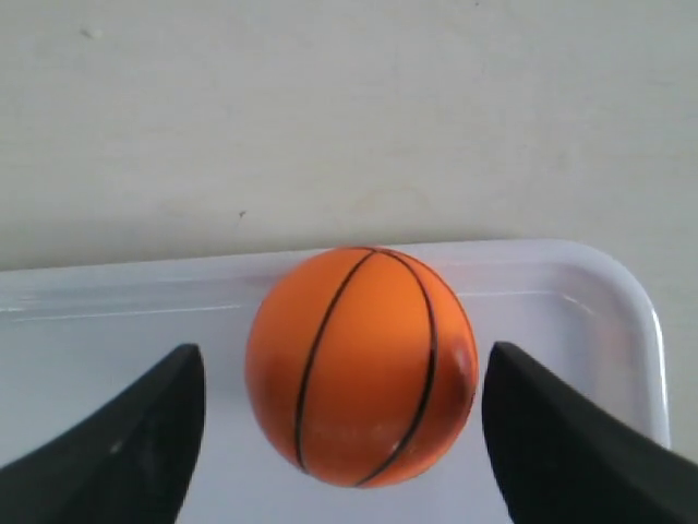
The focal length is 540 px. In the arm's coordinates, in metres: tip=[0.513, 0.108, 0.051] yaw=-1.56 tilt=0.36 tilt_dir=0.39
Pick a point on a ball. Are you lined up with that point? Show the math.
Ball: at (362, 366)
Going straight down, the gripper lands at: (344, 382)
Error right in the image ≈ 0.004 m
Error up in the image ≈ 0.006 m
Image right, in the arm's axes = (cos(yaw), sin(yaw)) = (cos(-1.56), sin(-1.56)) = (0.011, -1.000)
Image up, in the arm's axes = (-sin(yaw), cos(yaw)) = (1.000, 0.011)
Move = error right · image right + error up · image up = 0.004 · (0.011, -1.000) + 0.006 · (1.000, 0.011) = (0.006, -0.004) m
Goal = tip + move = (0.513, 0.108) + (0.006, -0.004) = (0.519, 0.104) m
Length of the move = √(0.006² + (-0.004)²) = 0.007 m
Lined up (within 0.02 m)? 0.007 < 0.02, so yes
